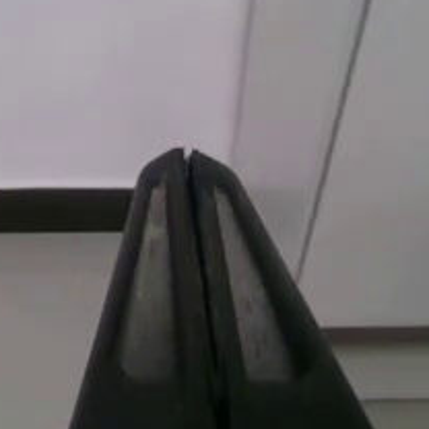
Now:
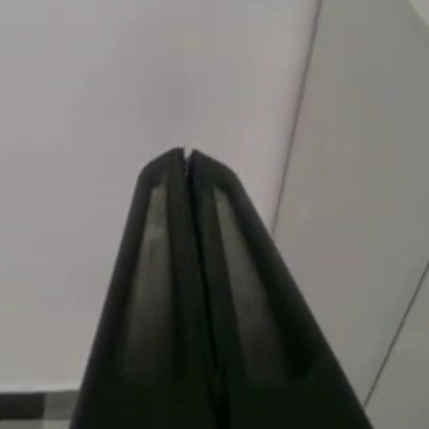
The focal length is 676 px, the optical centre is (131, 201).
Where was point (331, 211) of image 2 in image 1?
out of view
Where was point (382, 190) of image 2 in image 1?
out of view
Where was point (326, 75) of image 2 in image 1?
out of view
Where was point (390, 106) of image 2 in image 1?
out of view
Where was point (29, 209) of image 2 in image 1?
out of view
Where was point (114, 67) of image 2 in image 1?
out of view
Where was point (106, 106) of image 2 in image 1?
out of view
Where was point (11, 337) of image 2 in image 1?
out of view
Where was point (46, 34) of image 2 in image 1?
out of view
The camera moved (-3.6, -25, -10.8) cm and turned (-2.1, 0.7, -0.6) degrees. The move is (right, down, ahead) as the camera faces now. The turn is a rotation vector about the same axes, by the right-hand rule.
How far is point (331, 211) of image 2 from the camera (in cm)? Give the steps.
In image 1: out of view, so can't triangulate
Depth by eye ≈ 45.3 cm
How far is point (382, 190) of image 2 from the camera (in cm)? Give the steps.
In image 1: out of view, so can't triangulate
Depth by eye ≈ 36.2 cm
